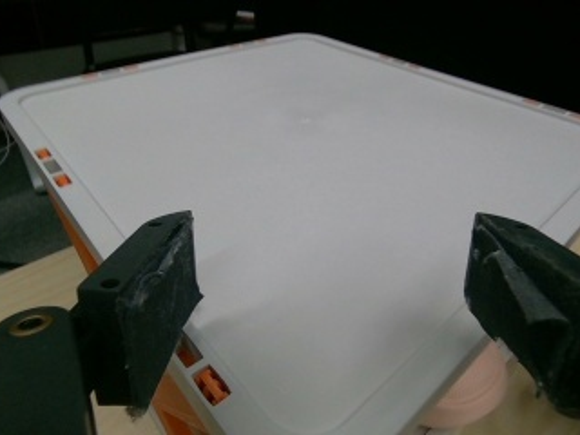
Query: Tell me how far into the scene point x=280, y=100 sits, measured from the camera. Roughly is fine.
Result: around 23 cm
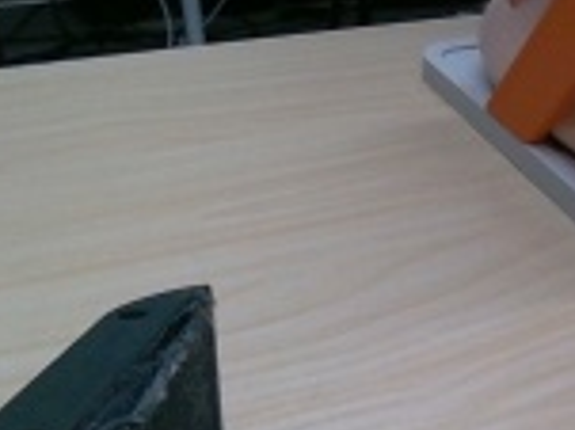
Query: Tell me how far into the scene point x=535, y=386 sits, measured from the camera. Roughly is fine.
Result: around 23 cm
